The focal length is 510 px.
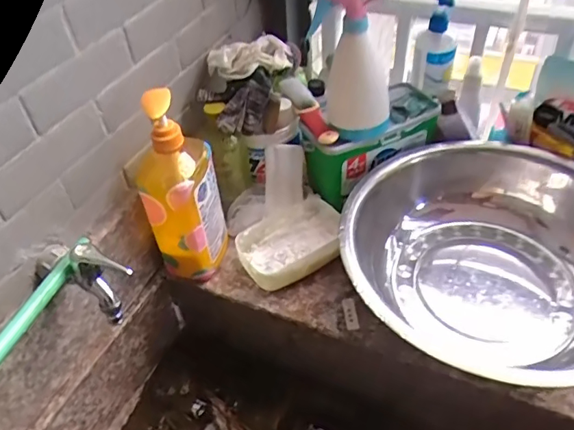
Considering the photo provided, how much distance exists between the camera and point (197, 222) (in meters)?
0.622

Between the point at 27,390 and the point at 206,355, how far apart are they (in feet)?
1.005

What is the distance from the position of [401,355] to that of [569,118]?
0.429 meters

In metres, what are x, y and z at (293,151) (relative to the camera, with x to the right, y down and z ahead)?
(0.009, -0.090, 0.730)

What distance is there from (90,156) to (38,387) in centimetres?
26.0

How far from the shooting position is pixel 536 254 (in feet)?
2.259

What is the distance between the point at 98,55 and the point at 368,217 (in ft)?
1.187

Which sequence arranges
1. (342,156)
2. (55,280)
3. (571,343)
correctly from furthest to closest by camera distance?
1. (342,156)
2. (571,343)
3. (55,280)

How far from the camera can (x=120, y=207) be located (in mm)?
613

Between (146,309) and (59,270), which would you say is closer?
(59,270)

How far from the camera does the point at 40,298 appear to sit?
0.476 meters

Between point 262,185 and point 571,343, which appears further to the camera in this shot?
point 262,185

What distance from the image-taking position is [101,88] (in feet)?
1.816

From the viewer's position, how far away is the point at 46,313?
1.793 feet

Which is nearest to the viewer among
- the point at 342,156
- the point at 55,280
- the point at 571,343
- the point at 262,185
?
the point at 55,280

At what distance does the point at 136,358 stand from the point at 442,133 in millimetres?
550

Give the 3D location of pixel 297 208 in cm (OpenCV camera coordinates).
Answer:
(1.5, -0.9, 72.9)

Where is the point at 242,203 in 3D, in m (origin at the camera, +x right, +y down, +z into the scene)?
(-0.063, -0.016, 0.735)

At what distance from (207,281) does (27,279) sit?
0.229m

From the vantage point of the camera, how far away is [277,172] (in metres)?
0.737

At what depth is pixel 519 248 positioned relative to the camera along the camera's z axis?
2.305 feet

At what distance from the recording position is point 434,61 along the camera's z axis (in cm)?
73.5

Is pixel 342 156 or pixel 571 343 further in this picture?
pixel 342 156
